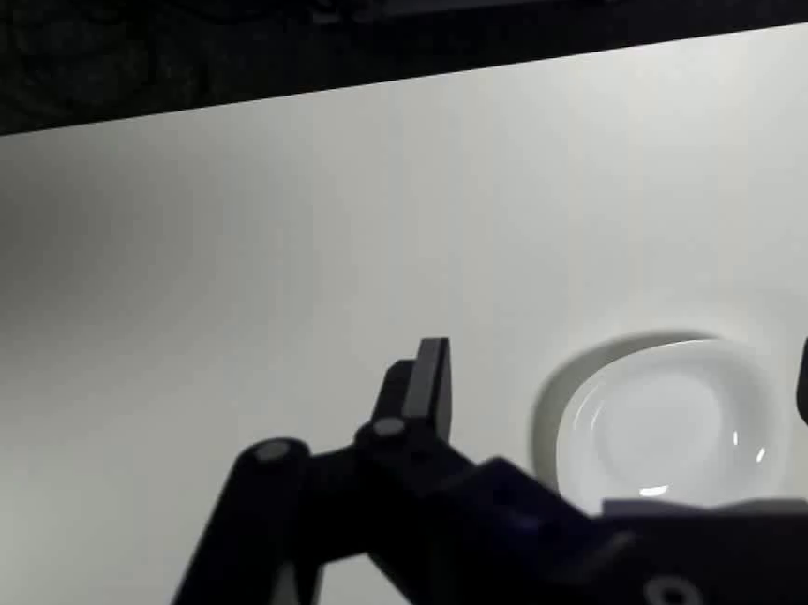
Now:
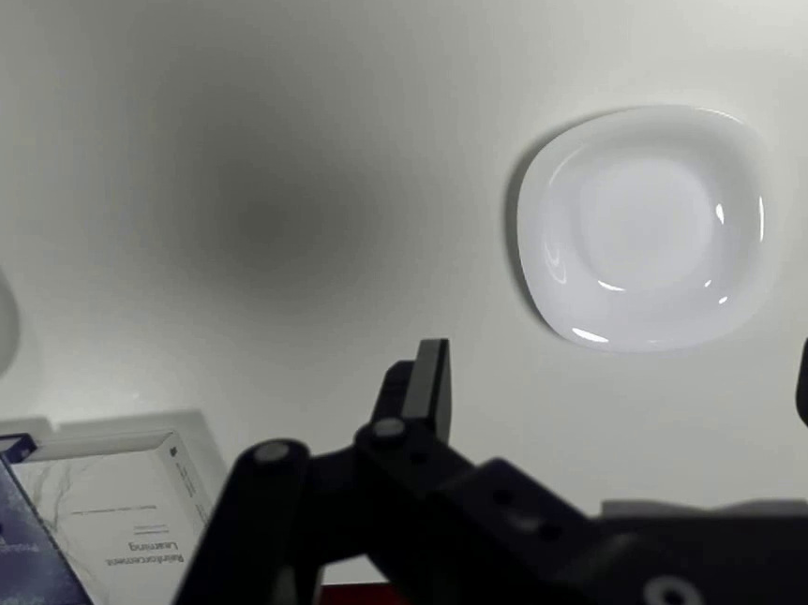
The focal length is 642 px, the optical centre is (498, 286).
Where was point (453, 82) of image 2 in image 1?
[488, 317]
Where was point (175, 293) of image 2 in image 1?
[148, 544]
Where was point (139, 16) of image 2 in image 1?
[136, 258]
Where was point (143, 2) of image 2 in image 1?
[144, 244]
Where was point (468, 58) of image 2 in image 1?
[505, 295]
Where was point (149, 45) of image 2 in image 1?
[146, 287]
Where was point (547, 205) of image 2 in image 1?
[578, 426]
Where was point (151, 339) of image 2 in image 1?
[108, 597]
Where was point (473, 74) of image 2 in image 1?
[509, 309]
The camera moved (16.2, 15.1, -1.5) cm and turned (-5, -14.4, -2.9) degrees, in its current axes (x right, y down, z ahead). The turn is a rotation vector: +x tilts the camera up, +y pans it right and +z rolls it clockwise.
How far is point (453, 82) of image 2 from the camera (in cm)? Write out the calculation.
Same point in image 1: (488, 317)
Lens distortion: small
With the camera's turn undone = (488, 317) rotated by (5, 14.4, 2.9) degrees = (652, 264)
Shift in x = 652 - 453 = 199 px
Pixels from centre = 652 - 498 = 154 px
Depth = (focal length · move right - pixels from centre · move ahead) / shift = (642 · 16.2 - 154 · (-1.5)) / 199 = (10400.4 - (-231)) / 199 = 10631.4 / 199 = 53.4 cm
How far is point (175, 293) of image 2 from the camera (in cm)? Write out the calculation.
Same point in image 1: (148, 544)
Lens distortion: small
With the camera's turn undone = (148, 544) rotated by (5, 14.4, 2.9) degrees = (333, 448)
Shift in x = 333 - 175 = 158 px
Pixels from centre = 333 - 498 = -165 px
Depth = (focal length · move right - pixels from centre · move ahead) / shift = (642 · 16.2 - (-165) · (-1.5)) / 158 = (10400.4 - 247.5) / 158 = 10152.9 / 158 = 64.3 cm
